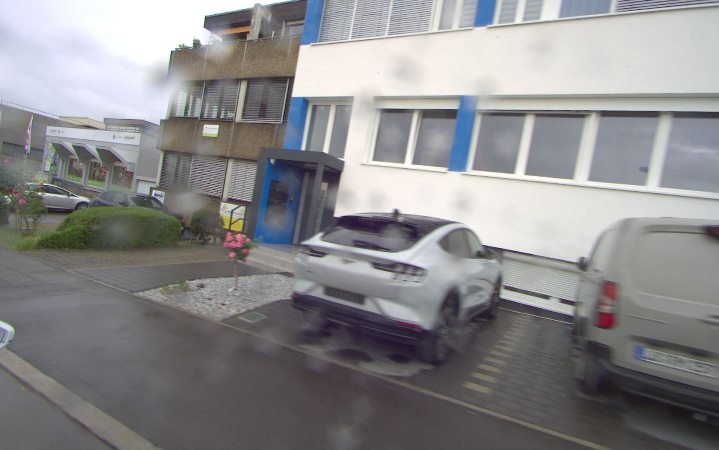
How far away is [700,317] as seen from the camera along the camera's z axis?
115 inches

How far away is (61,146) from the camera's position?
29844 mm

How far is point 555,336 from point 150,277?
8.05 meters

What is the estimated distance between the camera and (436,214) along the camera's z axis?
8687mm

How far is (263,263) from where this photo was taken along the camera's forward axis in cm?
951

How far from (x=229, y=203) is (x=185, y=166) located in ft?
12.0

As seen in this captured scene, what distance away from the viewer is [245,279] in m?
7.32

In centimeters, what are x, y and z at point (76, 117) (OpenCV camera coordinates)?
(-4489, -1780, 5826)

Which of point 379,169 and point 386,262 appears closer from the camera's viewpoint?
point 386,262

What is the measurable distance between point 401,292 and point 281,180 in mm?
7847

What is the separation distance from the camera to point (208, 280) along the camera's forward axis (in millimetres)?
6684

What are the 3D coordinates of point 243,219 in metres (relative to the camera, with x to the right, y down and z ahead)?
(-4.78, -0.61, 14.95)

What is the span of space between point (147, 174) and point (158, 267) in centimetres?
2149

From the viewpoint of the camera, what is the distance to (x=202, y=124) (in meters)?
16.5

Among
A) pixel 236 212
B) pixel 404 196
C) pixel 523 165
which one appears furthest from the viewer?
pixel 236 212

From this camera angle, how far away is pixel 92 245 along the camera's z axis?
917cm

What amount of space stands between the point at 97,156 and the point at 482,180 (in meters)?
28.9

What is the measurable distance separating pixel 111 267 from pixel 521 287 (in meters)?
8.40

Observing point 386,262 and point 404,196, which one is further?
point 404,196

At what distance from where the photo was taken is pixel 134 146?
25439mm

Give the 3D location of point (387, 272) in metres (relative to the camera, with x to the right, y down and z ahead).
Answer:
(0.26, 0.36, 3.64)

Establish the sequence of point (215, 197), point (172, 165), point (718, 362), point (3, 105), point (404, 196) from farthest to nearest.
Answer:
1. point (3, 105)
2. point (172, 165)
3. point (215, 197)
4. point (404, 196)
5. point (718, 362)

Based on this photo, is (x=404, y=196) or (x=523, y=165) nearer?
(x=523, y=165)
